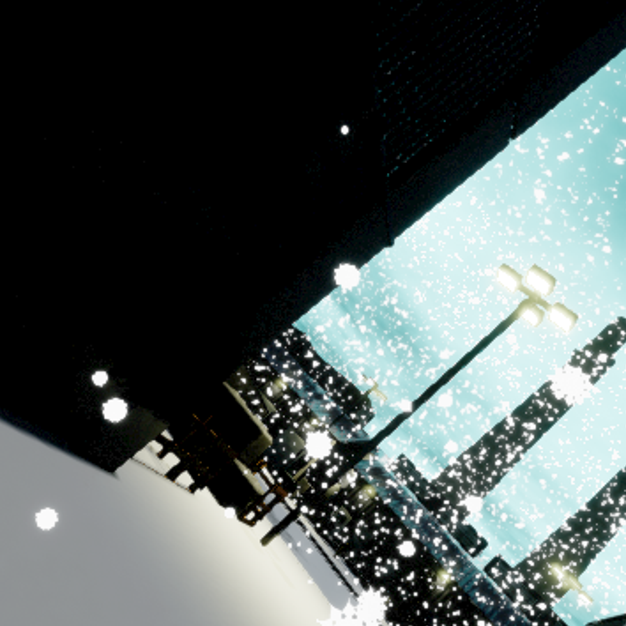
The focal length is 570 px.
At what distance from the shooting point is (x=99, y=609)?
4.35 m

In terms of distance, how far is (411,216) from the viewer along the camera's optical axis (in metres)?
8.04

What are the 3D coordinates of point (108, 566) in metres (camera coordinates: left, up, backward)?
(1.87, -2.30, -5.10)

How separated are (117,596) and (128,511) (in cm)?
196

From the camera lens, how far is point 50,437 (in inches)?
241

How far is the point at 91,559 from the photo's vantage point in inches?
191

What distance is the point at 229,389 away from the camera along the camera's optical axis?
1505 cm

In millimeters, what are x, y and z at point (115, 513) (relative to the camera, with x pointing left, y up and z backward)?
(2214, -2233, -6258)

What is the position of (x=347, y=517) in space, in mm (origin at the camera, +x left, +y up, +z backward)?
(-3036, -18650, -52281)

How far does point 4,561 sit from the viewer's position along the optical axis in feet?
12.0

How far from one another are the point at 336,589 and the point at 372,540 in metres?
26.5

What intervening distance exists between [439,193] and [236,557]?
23.6ft

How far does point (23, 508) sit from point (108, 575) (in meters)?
1.04

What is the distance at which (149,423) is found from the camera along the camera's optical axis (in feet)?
23.1

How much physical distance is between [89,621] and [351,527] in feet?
167

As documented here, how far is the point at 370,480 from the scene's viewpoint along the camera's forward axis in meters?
46.5

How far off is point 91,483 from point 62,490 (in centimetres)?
90

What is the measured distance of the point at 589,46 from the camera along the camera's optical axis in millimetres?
8282
